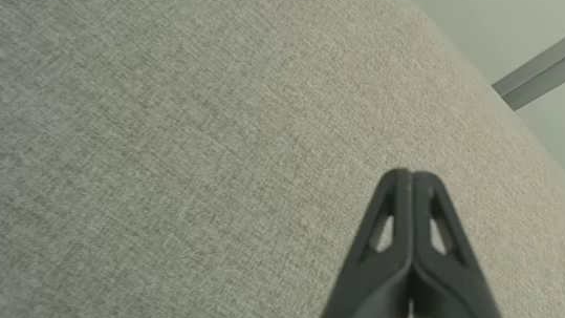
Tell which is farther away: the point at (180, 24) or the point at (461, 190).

the point at (461, 190)

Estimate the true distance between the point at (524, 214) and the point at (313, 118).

I'd say 179 mm.

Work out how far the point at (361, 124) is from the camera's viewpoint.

I'd say 255 mm.

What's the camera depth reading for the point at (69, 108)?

172 mm, roughly.

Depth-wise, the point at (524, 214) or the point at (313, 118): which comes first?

Going with the point at (313, 118).

